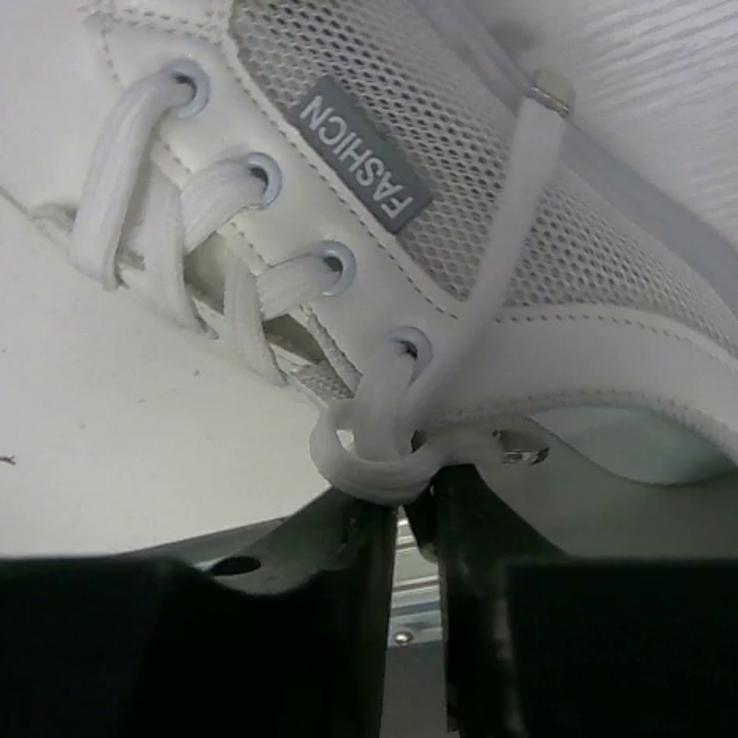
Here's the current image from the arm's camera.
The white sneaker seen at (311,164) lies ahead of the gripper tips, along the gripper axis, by 0.5 inches.
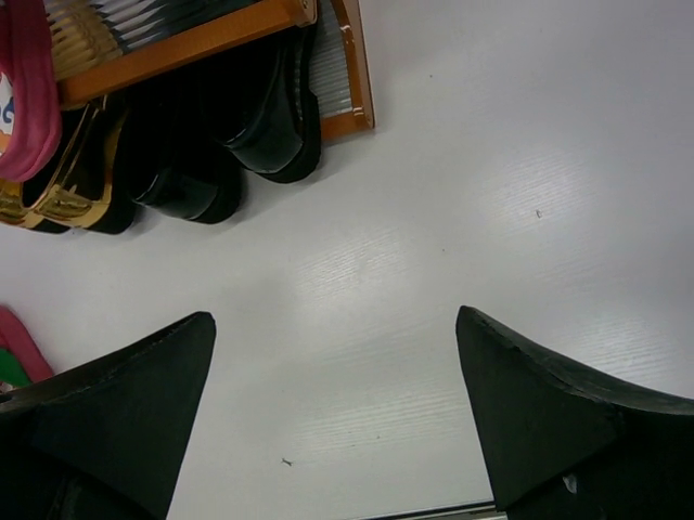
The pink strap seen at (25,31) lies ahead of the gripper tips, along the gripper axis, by 11.3 inches.
